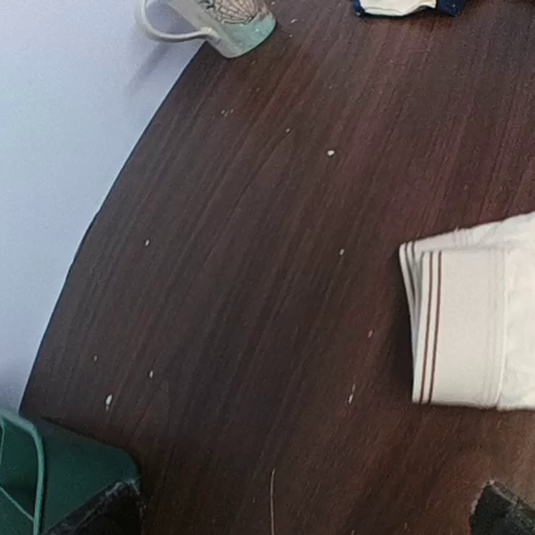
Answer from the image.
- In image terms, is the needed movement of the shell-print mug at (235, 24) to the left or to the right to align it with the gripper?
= right
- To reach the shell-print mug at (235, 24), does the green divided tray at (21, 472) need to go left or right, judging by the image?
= right
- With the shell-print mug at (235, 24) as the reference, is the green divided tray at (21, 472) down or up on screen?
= down
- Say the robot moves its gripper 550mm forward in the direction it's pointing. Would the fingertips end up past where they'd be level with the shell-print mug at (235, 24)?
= Yes.
